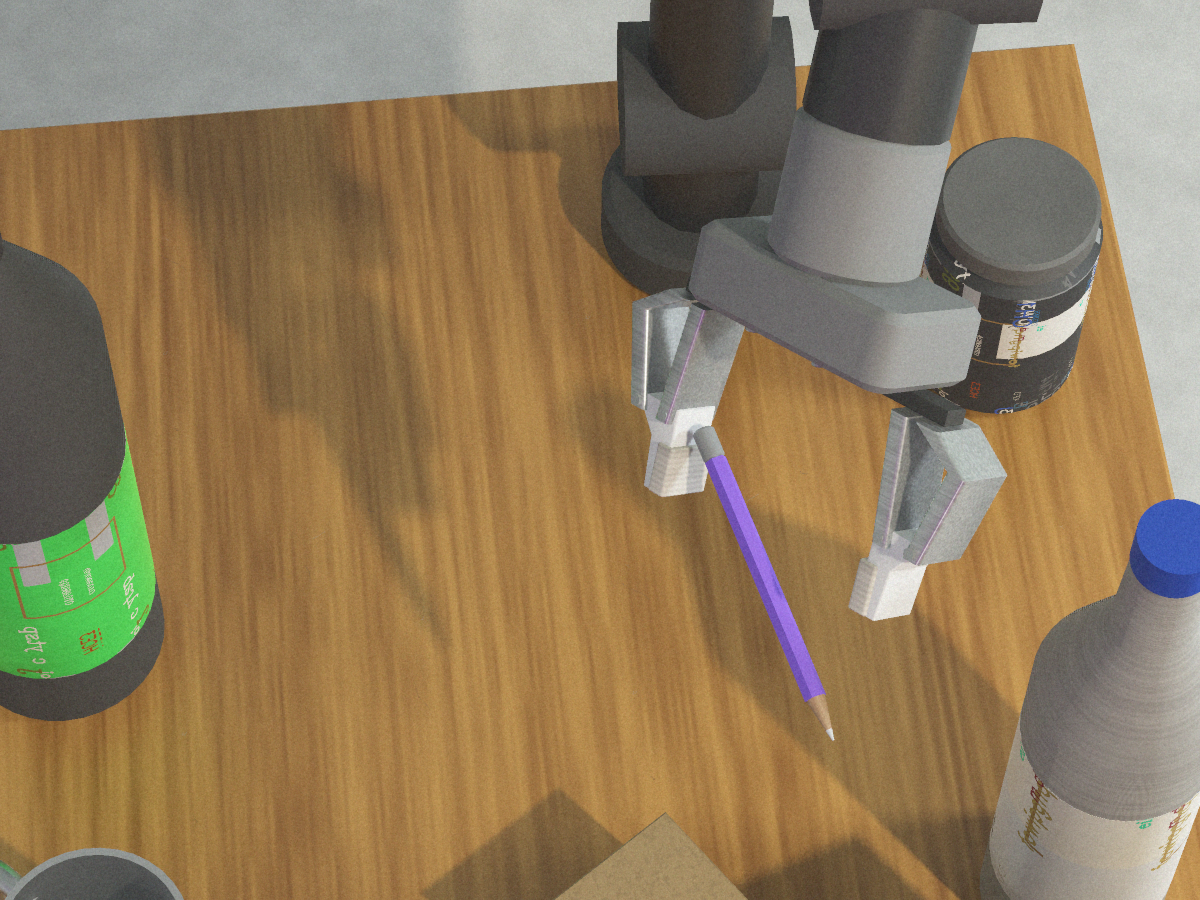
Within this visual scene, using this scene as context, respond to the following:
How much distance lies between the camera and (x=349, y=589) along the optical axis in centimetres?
151.5

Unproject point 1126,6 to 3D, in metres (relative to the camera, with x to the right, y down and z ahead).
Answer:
(0.398, -0.335, 2.601)

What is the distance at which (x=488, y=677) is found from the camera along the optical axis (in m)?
1.49

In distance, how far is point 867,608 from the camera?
47.71 inches

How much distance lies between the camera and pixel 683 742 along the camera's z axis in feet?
4.85

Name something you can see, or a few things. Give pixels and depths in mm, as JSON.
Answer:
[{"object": "pencil", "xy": [763, 574], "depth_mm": 1259}, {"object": "bottle", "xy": [1109, 735], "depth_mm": 1257}]

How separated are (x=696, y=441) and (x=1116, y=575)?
31.8 cm

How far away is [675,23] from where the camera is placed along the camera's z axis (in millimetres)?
1441

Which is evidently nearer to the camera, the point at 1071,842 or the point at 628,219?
the point at 1071,842

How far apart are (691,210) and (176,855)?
371 mm

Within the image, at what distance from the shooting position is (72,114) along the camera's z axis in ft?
8.34

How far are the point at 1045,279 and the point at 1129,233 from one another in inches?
41.12

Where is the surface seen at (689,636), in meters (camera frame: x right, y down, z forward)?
(0.039, 0.082, 1.505)

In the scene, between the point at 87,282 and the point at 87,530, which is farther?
the point at 87,282

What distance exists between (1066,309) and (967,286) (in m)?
0.05

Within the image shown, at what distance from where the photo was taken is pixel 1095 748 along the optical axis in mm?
1262

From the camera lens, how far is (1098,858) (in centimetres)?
132.7
